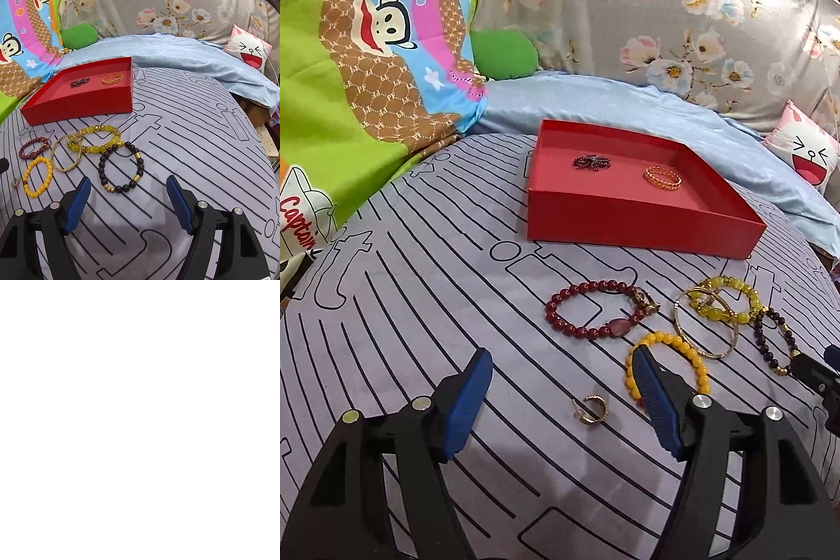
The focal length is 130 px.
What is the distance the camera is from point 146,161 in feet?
0.531

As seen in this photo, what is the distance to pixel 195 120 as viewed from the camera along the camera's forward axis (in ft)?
0.680

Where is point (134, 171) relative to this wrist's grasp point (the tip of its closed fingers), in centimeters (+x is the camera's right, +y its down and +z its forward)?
(0.4, -0.5, 2.7)

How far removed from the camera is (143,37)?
81.6cm

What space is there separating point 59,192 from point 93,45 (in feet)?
3.574

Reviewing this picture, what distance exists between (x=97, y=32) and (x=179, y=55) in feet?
3.178

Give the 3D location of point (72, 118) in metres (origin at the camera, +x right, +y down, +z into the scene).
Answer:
(-0.127, -0.042, 0.229)

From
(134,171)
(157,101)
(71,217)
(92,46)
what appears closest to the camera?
(71,217)

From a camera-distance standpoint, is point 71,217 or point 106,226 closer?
point 71,217

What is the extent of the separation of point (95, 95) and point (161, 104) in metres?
0.119

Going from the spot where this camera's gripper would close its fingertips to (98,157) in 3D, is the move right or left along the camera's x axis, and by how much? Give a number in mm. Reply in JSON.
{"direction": "left", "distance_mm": 45}

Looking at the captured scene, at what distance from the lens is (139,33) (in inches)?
36.20

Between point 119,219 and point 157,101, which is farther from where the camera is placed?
point 157,101

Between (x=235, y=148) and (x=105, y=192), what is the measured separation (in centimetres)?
19.2

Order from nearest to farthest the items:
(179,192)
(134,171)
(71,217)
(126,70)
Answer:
1. (71,217)
2. (179,192)
3. (134,171)
4. (126,70)

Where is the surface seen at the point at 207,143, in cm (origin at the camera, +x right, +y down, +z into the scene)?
(9.7, 0.4, 17.4)

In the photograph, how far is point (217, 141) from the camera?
0.577ft

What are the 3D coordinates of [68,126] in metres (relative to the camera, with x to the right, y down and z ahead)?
(-0.130, -0.026, 0.217)

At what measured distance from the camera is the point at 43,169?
15.6cm

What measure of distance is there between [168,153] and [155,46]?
2.059 feet

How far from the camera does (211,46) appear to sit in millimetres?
776

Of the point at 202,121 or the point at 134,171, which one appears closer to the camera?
the point at 134,171

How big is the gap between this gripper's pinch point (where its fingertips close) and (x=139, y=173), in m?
0.022

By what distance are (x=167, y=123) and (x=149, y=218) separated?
0.455 feet

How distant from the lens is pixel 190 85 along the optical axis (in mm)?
302

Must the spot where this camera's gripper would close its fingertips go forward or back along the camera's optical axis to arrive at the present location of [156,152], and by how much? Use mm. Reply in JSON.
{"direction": "forward", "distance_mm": 43}

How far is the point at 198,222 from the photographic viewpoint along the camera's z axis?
0.062m
